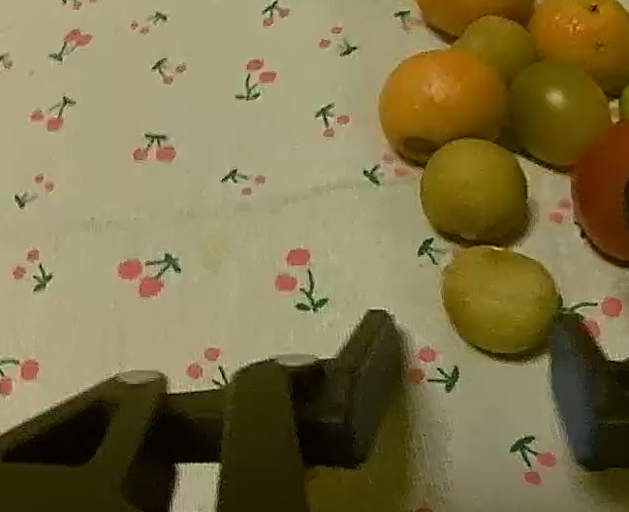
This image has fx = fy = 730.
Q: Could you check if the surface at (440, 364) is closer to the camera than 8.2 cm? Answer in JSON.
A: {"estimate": false}
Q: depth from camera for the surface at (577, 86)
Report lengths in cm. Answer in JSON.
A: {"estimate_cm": 18.8}
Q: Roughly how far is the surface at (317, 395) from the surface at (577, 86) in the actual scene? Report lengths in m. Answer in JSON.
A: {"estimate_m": 0.126}
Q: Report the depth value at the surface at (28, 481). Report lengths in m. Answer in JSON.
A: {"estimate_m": 0.074}
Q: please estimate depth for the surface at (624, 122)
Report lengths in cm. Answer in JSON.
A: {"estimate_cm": 16.8}
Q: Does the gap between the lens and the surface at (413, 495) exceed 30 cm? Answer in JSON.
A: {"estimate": false}
